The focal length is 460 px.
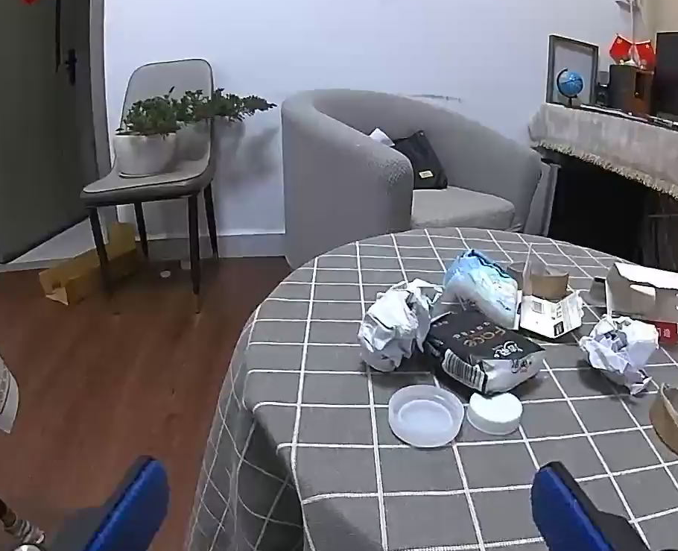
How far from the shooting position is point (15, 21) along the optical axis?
67.01 inches

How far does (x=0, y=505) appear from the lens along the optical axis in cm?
55.4

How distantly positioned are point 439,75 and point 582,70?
2.085 ft

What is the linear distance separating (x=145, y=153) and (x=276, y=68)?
599mm

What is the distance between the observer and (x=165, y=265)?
5.934 ft

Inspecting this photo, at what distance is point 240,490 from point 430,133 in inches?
57.99

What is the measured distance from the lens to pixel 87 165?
8.331ft

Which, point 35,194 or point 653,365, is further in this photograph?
point 35,194

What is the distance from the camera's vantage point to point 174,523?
0.708 metres

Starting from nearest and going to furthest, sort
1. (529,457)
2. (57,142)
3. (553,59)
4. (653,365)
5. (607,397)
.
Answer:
(529,457) < (607,397) < (653,365) < (553,59) < (57,142)

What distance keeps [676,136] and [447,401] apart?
3.815 ft

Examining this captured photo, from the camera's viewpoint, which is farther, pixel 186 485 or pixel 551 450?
pixel 186 485

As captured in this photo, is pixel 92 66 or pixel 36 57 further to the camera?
pixel 36 57

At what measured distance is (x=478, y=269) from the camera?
0.354m

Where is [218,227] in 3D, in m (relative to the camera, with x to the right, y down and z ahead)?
(-0.495, -0.207, 1.845)

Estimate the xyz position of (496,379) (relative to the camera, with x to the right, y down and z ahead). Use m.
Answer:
(0.088, 0.056, 0.241)

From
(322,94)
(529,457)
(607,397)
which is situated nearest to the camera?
(529,457)

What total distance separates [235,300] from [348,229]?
22.14 inches

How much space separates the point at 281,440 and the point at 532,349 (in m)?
0.156

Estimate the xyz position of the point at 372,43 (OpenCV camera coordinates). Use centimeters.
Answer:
(12.4, -88.9, 158.6)

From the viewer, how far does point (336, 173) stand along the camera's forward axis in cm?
112.3

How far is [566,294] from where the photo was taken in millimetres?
391

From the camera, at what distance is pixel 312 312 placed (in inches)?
13.73
